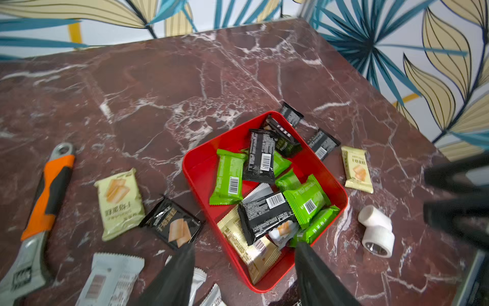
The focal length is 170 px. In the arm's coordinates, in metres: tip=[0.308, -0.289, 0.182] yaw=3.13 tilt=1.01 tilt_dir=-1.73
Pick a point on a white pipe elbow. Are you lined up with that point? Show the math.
White pipe elbow: at (377, 230)
Where the gripper would land if lowered straight down: (216, 255)
Error right in the image ≈ 0.248 m
Error up in the image ≈ 0.030 m
Image right, in the arm's axes = (cos(yaw), sin(yaw)) = (cos(3.13), sin(3.13)) = (-1.000, 0.012)
Image up, in the arm's axes = (-sin(yaw), cos(yaw)) = (-0.012, -1.000)
Move = error right × image right + error up × image up = 0.248 × (-1.000, 0.012) + 0.030 × (-0.012, -1.000) = (-0.248, -0.027) m
Target = tip + move = (0.308, -0.289) + (-0.248, -0.027) = (0.060, -0.316) m
Distance to move = √((-0.248)² + (-0.027)²) = 0.249 m
Lined up (within 0.02 m)? 0.249 ≥ 0.02, so no
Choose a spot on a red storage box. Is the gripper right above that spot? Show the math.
Red storage box: at (197, 169)
Where the gripper would land if lowered straight down: (216, 255)
Error right in the image ≈ -0.040 m
Error up in the image ≈ 0.116 m
Image right, in the arm's axes = (cos(yaw), sin(yaw)) = (cos(3.13), sin(3.13)) = (-1.000, 0.012)
Image up, in the arm's axes = (-sin(yaw), cos(yaw)) = (-0.012, -1.000)
Move = error right × image right + error up × image up = -0.040 × (-1.000, 0.012) + 0.116 × (-0.012, -1.000) = (0.039, -0.116) m
Target = tip + move = (0.308, -0.289) + (0.039, -0.116) = (0.347, -0.405) m
Distance to move = √(0.039² + (-0.116)²) = 0.122 m
Lined up (within 0.02 m)? 0.122 ≥ 0.02, so no
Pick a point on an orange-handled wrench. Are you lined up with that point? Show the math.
Orange-handled wrench: at (47, 191)
Where the gripper would land if lowered straight down: (216, 255)
Error right in the image ≈ -0.222 m
Error up in the image ≈ 0.067 m
Image right, in the arm's axes = (cos(yaw), sin(yaw)) = (cos(3.13), sin(3.13)) = (-1.000, 0.012)
Image up, in the arm's axes = (-sin(yaw), cos(yaw)) = (-0.012, -1.000)
Move = error right × image right + error up × image up = -0.222 × (-1.000, 0.012) + 0.067 × (-0.012, -1.000) = (0.221, -0.070) m
Target = tip + move = (0.308, -0.289) + (0.221, -0.070) = (0.529, -0.359) m
Distance to move = √(0.221² + (-0.070)²) = 0.232 m
Lined up (within 0.02 m)? 0.232 ≥ 0.02, so no
